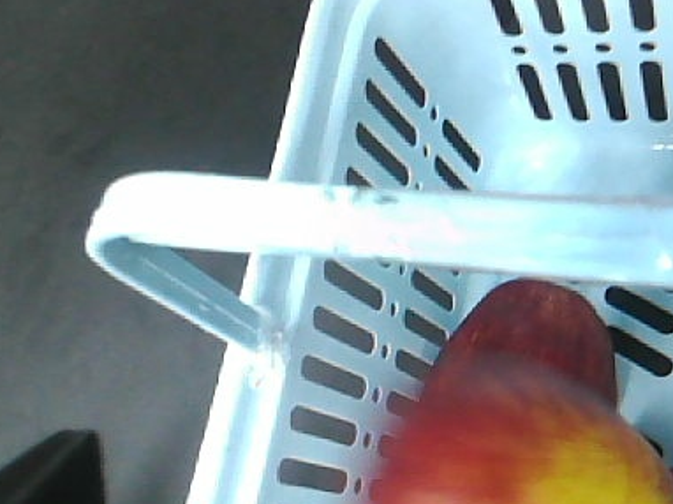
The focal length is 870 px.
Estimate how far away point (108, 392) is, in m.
0.465
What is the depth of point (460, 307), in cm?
36.7
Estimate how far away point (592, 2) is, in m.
0.318
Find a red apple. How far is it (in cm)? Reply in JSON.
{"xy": [541, 321], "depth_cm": 30.6}
